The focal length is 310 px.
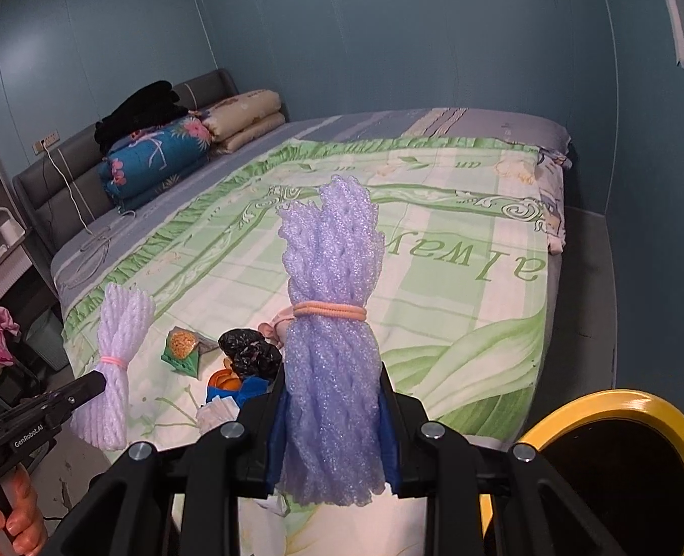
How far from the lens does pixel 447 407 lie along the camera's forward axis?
0.957ft

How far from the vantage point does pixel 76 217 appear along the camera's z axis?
137.7cm

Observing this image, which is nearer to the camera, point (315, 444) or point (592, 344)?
point (315, 444)

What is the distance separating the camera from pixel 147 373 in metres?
0.426

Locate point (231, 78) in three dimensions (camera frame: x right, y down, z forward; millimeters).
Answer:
(-886, -1651, 2050)

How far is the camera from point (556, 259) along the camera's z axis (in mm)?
435

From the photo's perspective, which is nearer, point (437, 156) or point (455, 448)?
point (455, 448)

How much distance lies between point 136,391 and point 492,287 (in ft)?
1.872

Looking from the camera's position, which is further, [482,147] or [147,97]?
[147,97]

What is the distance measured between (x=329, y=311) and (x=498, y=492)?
7.9cm

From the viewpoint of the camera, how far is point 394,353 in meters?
0.365

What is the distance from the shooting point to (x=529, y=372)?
0.306m

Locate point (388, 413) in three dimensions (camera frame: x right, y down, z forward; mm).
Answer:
(14, 40, 85)

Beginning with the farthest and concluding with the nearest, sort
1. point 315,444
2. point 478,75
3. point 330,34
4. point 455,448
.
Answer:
point 330,34 → point 478,75 → point 315,444 → point 455,448

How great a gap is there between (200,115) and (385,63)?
1106 mm

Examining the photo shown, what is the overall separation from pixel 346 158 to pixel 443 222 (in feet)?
1.666

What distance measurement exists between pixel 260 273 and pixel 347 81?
1607 millimetres

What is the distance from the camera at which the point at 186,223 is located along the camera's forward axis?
0.922m

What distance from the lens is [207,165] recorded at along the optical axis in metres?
1.600

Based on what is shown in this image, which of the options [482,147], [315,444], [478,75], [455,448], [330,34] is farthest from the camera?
[330,34]

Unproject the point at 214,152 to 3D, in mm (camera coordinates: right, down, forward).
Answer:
(-789, -792, 1716)

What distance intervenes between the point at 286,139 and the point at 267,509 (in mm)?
1647

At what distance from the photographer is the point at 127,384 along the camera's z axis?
200 mm
